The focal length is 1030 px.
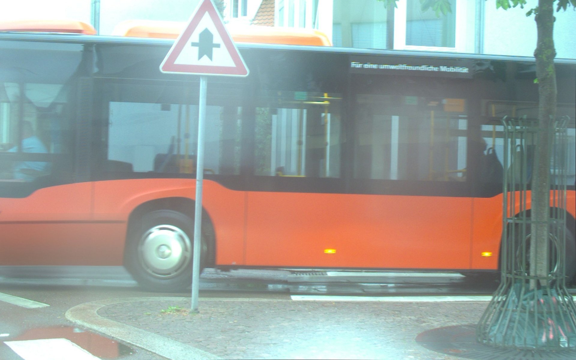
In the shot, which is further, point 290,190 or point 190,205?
point 190,205

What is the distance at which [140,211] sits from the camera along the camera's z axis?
37.5ft

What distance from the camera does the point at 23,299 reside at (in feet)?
36.0

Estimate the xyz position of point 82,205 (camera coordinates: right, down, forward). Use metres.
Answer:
(-2.24, 0.32, 11.36)

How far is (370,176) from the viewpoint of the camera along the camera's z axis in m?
11.8

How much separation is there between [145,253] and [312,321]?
278cm

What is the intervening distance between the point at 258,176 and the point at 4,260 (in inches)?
116

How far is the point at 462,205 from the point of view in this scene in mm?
11947

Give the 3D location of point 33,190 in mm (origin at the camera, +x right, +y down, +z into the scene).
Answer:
(-2761, 153, 11220)

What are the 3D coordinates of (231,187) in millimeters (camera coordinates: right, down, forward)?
(-615, 120, 11572)

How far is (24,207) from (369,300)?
3.93m

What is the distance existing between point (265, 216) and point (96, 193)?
6.22ft

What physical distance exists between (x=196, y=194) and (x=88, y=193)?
3.88 feet

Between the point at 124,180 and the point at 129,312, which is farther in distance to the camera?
the point at 124,180

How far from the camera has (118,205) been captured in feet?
37.3

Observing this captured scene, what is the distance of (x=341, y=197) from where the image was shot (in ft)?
38.6

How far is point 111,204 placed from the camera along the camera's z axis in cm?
1137

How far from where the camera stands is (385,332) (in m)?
8.84

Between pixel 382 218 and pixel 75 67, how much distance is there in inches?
152

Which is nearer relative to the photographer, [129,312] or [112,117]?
[129,312]

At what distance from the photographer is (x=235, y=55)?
968 centimetres
